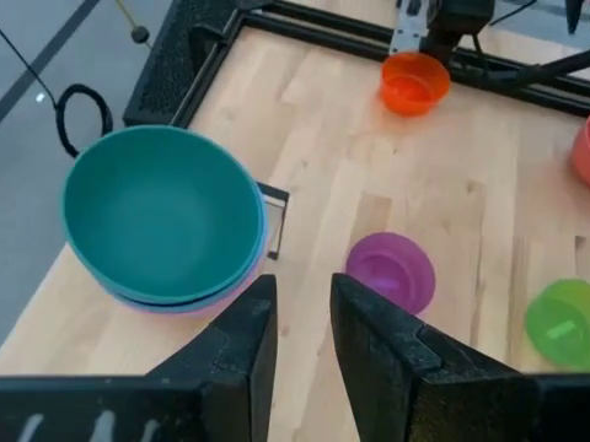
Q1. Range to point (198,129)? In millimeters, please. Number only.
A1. 643

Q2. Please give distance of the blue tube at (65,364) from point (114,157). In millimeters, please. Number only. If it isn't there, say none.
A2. none

